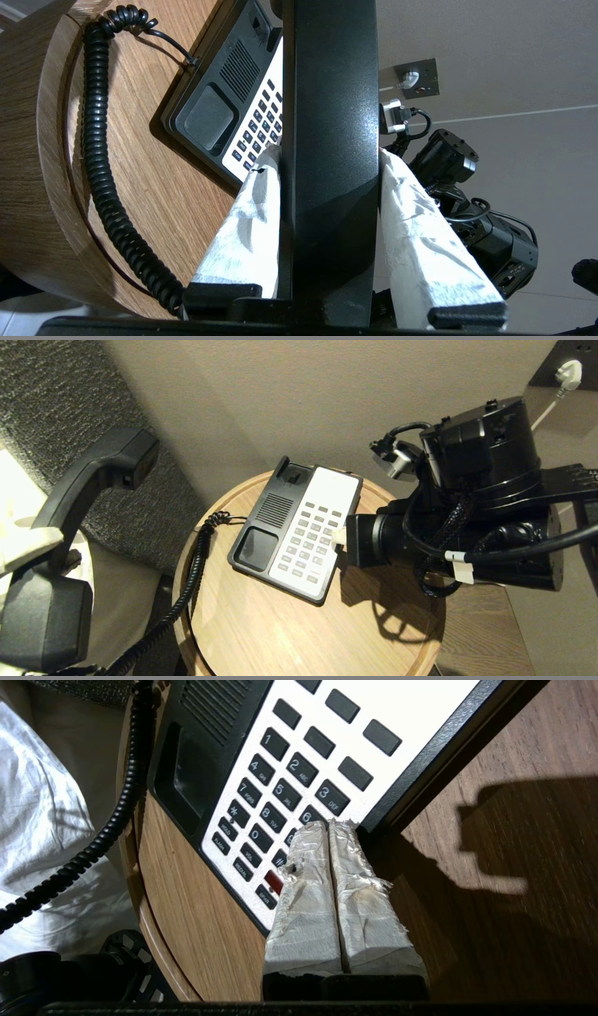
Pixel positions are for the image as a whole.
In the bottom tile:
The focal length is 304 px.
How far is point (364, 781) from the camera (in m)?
0.126
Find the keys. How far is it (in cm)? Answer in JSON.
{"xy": [280, 791], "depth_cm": 15.2}
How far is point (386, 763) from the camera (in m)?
0.120
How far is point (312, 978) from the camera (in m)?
0.067
